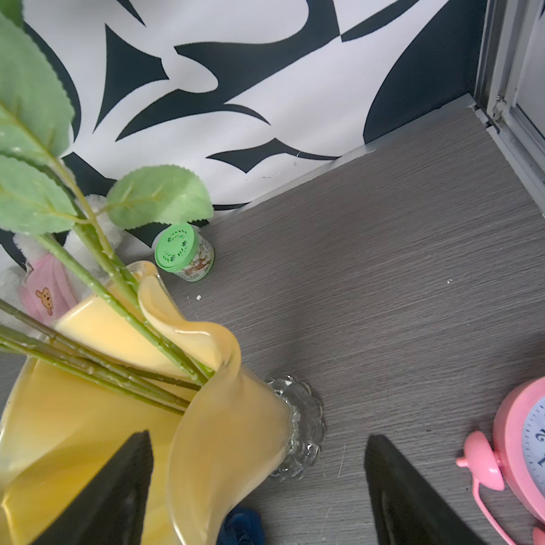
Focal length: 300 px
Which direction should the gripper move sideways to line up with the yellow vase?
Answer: Left.
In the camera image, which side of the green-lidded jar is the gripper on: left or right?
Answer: Right.
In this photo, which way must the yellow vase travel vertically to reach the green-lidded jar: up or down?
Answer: Up.
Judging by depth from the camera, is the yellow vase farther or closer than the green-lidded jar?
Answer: Closer.
